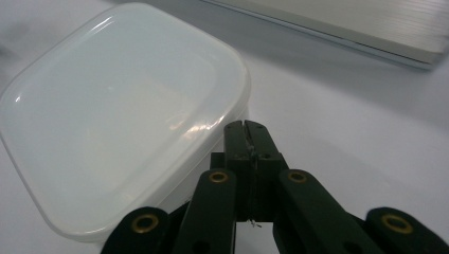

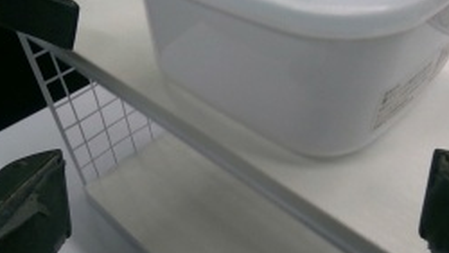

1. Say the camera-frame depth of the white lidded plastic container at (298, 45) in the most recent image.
12 centimeters
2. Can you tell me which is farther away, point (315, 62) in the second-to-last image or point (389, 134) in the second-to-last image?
point (315, 62) in the second-to-last image
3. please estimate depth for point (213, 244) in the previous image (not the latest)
5 centimeters
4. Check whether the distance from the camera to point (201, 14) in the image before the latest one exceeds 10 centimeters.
yes
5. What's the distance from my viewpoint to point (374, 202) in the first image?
13 centimeters
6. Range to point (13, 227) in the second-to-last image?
16 centimeters
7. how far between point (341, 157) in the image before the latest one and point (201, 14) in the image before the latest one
19 centimeters
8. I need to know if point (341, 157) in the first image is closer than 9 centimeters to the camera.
no
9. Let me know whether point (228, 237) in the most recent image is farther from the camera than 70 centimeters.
no
